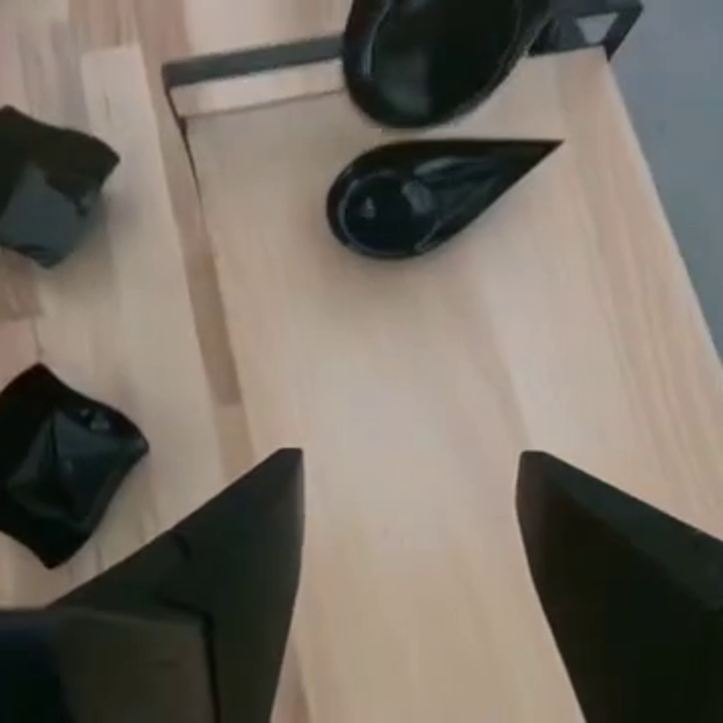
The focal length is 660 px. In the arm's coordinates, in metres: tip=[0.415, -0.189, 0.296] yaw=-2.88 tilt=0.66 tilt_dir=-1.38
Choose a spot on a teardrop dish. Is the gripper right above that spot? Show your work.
Teardrop dish: at (424, 189)
Where the gripper would land: (354, 531)
Error right in the picture ~ 0.025 m
Error up in the picture ~ 0.132 m
Picture right, in the arm's axes = (cos(yaw), sin(yaw)) = (cos(-2.88), sin(-2.88)) = (-0.966, -0.259)
Picture up, in the arm's axes = (-sin(yaw), cos(yaw)) = (0.259, -0.966)
Move = error right * picture right + error up * picture up = 0.025 * (-0.966, -0.259) + 0.132 * (0.259, -0.966) = (0.010, -0.134) m
New position = tip + move = (0.415, -0.189) + (0.010, -0.134) = (0.425, -0.323) m
Distance to move = sqrt(0.010**2 + (-0.134)**2) = 0.134 m
Lined up (within 0.02 m)? 0.134 >= 0.02, so no
